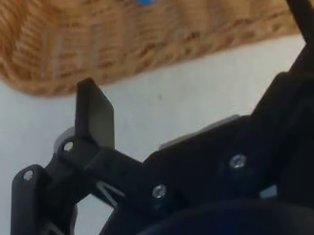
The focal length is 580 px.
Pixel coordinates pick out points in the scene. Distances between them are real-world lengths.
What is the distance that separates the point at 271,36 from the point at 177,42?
0.054 meters

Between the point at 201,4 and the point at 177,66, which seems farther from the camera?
the point at 177,66

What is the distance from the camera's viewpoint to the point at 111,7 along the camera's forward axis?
0.382m

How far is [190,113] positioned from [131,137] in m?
0.051

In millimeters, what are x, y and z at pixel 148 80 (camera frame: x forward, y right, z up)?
(425, -6, 27)

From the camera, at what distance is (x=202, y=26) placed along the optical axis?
35.1cm

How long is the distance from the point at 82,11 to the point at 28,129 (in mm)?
116

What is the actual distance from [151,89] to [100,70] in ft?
0.250

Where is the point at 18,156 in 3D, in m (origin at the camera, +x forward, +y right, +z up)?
(0.467, -0.112, -0.032)

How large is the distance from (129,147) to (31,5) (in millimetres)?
142

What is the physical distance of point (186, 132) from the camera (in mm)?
450

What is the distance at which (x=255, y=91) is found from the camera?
16.91 inches

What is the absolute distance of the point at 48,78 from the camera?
367mm

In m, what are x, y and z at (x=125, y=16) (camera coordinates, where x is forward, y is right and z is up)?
(0.377, -0.020, 0.065)

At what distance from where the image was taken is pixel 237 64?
1.367 ft

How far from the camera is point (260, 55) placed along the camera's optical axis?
0.412m

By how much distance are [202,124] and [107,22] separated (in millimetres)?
115

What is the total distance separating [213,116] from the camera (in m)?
0.441

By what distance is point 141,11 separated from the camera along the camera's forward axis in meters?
0.374
